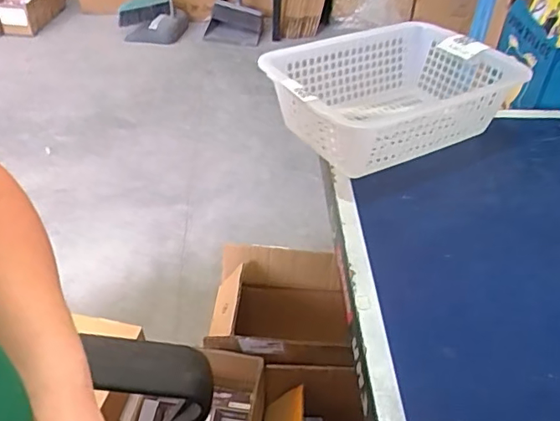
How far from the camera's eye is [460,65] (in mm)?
679

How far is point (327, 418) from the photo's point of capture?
1.065m

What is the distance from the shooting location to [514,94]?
72.0 centimetres

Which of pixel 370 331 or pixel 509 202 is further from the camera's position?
pixel 509 202

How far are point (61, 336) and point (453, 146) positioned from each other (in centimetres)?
49.3

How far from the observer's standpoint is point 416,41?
70.5cm

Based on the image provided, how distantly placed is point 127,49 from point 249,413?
226.4 cm

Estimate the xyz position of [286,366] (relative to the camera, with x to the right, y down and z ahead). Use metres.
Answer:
(0.012, 0.286, 0.989)

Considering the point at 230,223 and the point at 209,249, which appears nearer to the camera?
the point at 209,249

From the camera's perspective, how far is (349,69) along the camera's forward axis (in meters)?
0.695

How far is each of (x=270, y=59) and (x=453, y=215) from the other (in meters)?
0.270

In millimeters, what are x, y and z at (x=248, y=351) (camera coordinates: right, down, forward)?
(-57, 252, 958)

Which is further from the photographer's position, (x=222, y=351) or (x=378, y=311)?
(x=222, y=351)

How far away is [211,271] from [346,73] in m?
0.940

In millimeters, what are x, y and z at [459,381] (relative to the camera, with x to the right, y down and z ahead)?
(132, 125, 394)

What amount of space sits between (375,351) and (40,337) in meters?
0.240

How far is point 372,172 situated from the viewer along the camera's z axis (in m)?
0.587

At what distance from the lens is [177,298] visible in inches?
57.61

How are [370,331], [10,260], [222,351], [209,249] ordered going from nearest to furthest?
[10,260] → [370,331] → [222,351] → [209,249]

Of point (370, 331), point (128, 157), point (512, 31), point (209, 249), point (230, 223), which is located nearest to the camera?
point (370, 331)

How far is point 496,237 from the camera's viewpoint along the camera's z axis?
51.8 centimetres

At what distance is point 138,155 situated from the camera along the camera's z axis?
1959 mm

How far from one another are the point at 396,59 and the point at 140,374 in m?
0.506
